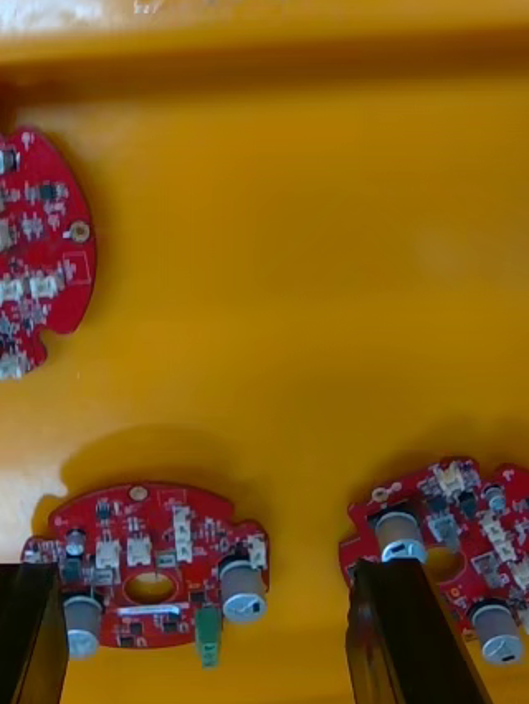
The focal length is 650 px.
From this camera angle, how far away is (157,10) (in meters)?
0.124

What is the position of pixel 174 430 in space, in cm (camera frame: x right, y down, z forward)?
(-3.3, 2.8, 23.9)

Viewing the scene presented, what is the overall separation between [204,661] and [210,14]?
233mm

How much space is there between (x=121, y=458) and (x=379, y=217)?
126mm

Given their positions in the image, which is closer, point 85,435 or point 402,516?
point 85,435

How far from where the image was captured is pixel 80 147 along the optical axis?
7.54 inches

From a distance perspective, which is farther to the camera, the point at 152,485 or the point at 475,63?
the point at 152,485

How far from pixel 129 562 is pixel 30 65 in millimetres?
171

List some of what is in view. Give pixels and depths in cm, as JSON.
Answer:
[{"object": "round red circuit board", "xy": [156, 562], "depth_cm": 24.9}]

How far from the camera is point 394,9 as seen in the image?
13.1cm

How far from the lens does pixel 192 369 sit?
0.229 metres

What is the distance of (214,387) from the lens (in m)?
0.234

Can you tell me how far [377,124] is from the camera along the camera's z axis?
20.2cm

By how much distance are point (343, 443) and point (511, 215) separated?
0.101 meters

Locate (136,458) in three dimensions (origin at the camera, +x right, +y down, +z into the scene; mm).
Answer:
(-47, 39, 241)

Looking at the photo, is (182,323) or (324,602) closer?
(182,323)

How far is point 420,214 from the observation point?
0.217 m

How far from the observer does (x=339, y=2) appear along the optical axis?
5.05 inches
